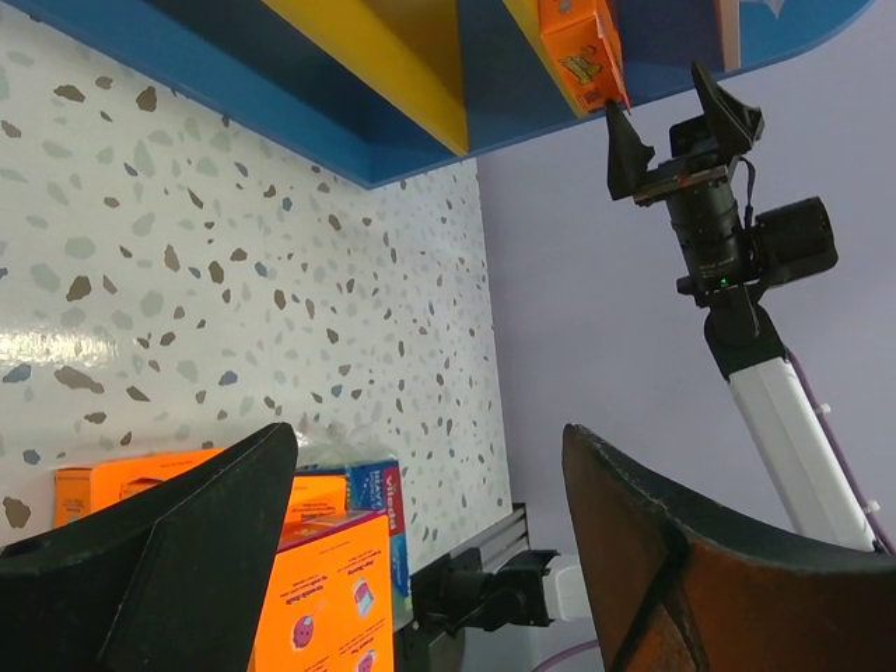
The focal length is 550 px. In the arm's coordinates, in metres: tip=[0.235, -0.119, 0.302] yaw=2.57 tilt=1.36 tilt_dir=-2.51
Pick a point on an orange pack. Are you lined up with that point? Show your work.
Orange pack: at (580, 35)
Going straight down, the gripper lands: left of the image
Offset right in the image ~ 0.191 m
Offset up in the image ~ 0.314 m
Image right, in the arm's axes = (cos(yaw), sin(yaw)) = (cos(2.57), sin(2.57)) = (-0.841, 0.541)
Image up, in the arm's axes = (-sin(yaw), cos(yaw)) = (-0.541, -0.841)
Move = offset right * image right + offset up * image up = 0.191 * (-0.841, 0.541) + 0.314 * (-0.541, -0.841) = (-0.331, -0.161) m
New position = tip + move = (0.235, -0.119) + (-0.331, -0.161) = (-0.096, -0.280) m
Distance to move = sqrt((-0.331)**2 + (-0.161)**2) = 0.368 m
Lined up (within 0.02 m)? 0.368 >= 0.02, so no
